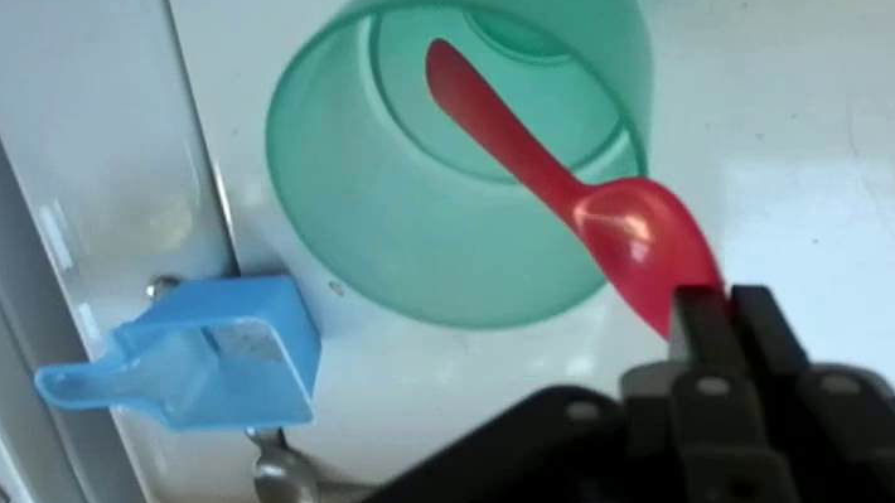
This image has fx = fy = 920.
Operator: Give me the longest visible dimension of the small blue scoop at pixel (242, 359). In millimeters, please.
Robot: 100 millimeters
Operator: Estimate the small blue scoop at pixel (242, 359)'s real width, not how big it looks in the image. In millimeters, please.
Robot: 70 millimeters
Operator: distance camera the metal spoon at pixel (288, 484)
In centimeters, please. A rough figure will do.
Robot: 49 centimeters
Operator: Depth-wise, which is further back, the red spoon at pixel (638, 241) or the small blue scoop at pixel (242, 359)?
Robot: the small blue scoop
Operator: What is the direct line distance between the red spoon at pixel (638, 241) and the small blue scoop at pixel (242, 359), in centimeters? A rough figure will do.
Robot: 32 centimeters
